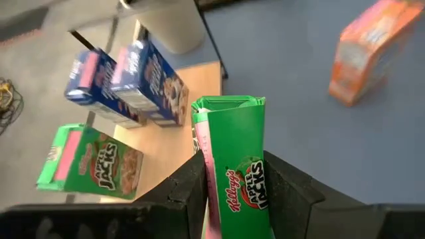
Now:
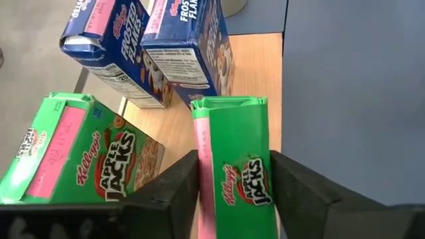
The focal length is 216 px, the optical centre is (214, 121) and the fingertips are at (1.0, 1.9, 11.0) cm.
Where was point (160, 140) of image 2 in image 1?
[140, 149]
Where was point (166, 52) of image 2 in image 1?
[124, 92]
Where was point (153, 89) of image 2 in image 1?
[130, 114]
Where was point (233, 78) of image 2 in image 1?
[187, 98]
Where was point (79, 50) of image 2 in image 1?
[76, 97]
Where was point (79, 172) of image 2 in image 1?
[80, 167]
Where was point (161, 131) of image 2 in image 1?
[140, 143]
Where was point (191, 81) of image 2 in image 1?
[147, 106]
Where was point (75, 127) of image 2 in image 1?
[76, 142]
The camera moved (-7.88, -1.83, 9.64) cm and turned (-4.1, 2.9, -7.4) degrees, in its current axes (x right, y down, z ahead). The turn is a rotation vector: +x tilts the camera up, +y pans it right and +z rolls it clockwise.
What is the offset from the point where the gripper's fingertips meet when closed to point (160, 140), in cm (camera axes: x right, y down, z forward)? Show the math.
In image 1: (140, 149)
Lens distortion: small
Without the rotation = (140, 149) rotated by (4.1, -2.9, 7.4) degrees = (126, 123)
Shift in x = 126 - 160 = -34 px
Pixels from centre = 126 - 214 = -88 px
Depth = (focal length * move right - pixels from centre * move ahead) / shift = (216 * (-7.88) - (-88) * 9.64) / (-34) = (-1702.08 - (-848.32)) / (-34) = -853.76 / (-34) = 25.1 cm
Right of the camera = (x - centre x) * depth / focal length = (160 - 214) * 25.1 / 216 = -6.3 cm
Down from the camera = (y - centre y) * depth / focal length = (140 - 121) * 25.1 / 216 = 2.2 cm
Offset = (right, down, depth) - fingertips = (-6.3, 2.2, 25.1) - (1.0, 1.9, 11.0) = (-7.3, 0.3, 14.1) cm
Would closing now pinch that exact spot? no
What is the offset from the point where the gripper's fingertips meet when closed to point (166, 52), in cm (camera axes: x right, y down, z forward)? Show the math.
In image 1: (124, 92)
Lens distortion: small
Without the rotation = (124, 92) rotated by (4.1, -2.9, 7.4) degrees = (115, 63)
Shift in x = 115 - 166 = -51 px
Pixels from centre = 115 - 214 = -99 px
Depth = (focal length * move right - pixels from centre * move ahead) / shift = (216 * (-7.88) - (-99) * 9.64) / (-51) = (-1702.08 - (-954.36)) / (-51) = -747.72 / (-51) = 14.7 cm
Right of the camera = (x - centre x) * depth / focal length = (166 - 214) * 14.7 / 216 = -3.3 cm
Down from the camera = (y - centre y) * depth / focal length = (52 - 121) * 14.7 / 216 = -4.7 cm
Offset = (right, down, depth) - fingertips = (-3.3, -4.7, 14.7) - (1.0, 1.9, 11.0) = (-4.3, -6.6, 3.7) cm
Would closing now pinch that exact spot? no
